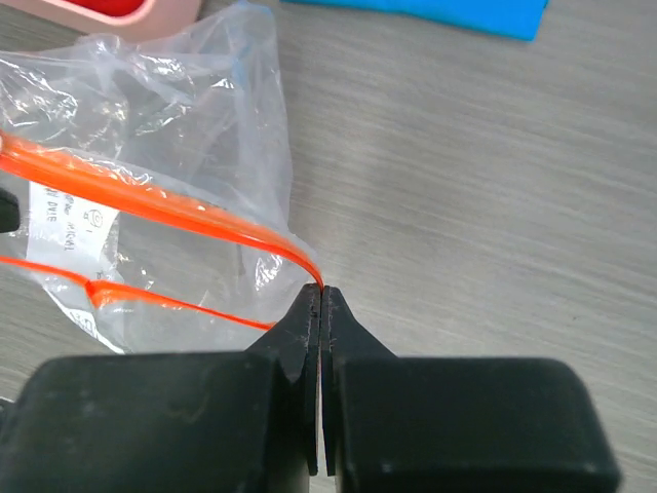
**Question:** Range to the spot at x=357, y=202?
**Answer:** roughly 36.7 cm

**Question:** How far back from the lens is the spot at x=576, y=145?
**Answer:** roughly 35.5 cm

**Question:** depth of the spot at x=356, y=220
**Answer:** roughly 36.7 cm

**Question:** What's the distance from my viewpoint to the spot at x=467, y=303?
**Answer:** roughly 36.4 cm

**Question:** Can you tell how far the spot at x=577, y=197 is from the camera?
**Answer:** roughly 35.6 cm

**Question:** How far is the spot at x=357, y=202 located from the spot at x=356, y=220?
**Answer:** roughly 1.6 cm

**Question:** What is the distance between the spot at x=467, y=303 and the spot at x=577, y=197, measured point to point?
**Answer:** roughly 13.6 cm

